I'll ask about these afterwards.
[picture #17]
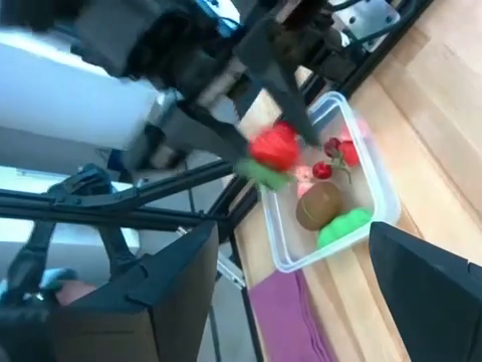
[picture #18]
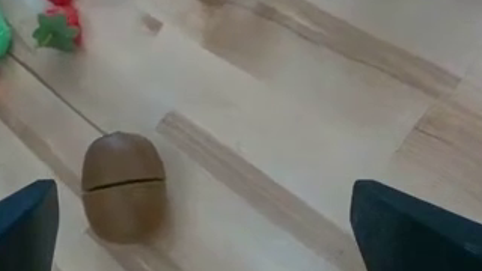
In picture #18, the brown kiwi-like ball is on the left.
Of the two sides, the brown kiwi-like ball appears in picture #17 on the right.
